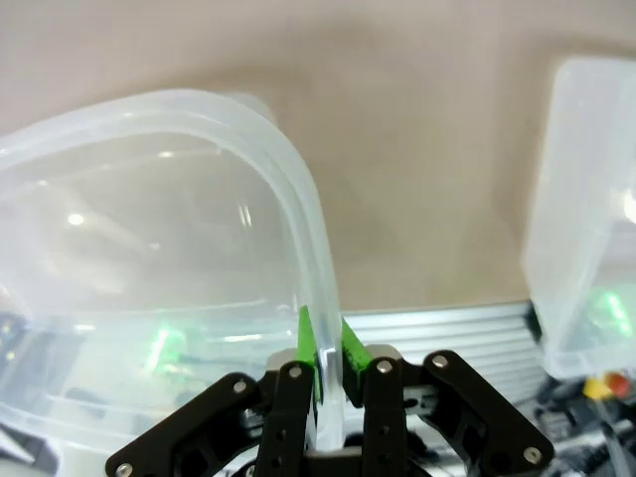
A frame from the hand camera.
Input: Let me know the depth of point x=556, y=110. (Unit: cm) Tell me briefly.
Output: Seen from the camera, point x=556, y=110 lies at a depth of 19.1 cm.
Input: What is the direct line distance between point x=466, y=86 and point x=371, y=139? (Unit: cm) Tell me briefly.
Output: In the real scene, point x=466, y=86 and point x=371, y=139 are separated by 6.8 cm, point to point.
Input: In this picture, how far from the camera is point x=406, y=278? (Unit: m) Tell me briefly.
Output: Along the camera's viewing axis, point x=406, y=278 is 0.274 m out.
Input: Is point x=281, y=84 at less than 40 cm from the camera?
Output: Yep.
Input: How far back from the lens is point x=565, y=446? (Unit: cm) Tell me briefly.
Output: The camera sees point x=565, y=446 at a depth of 59.5 cm.
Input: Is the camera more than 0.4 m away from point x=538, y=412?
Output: Yep.
